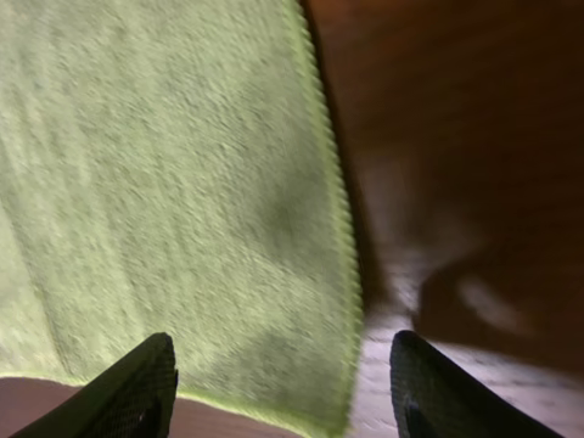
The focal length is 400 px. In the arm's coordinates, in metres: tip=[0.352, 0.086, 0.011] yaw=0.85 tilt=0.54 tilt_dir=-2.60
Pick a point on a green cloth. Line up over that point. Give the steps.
Green cloth: at (121, 200)
Spot straight below the gripper: (319, 318)
Gap right in the image ≈ -0.081 m
Gap up in the image ≈ 0.025 m
Image right, in the arm's axes = (cos(yaw), sin(yaw)) = (cos(0.85), sin(0.85)) = (0.660, 0.751)
Image up, in the arm's axes = (-sin(yaw), cos(yaw)) = (-0.751, 0.660)
Move = gap right × image right + gap up × image up = -0.081 × (0.660, 0.751) + 0.025 × (-0.751, 0.660) = (-0.072, -0.044) m
New position = tip + move = (0.352, 0.086) + (-0.072, -0.044) = (0.280, 0.042) m
Length of the move = √((-0.072)² + (-0.044)²) = 0.084 m
Lined up already (within 0.02 m)? 0.084 ≥ 0.02, so no
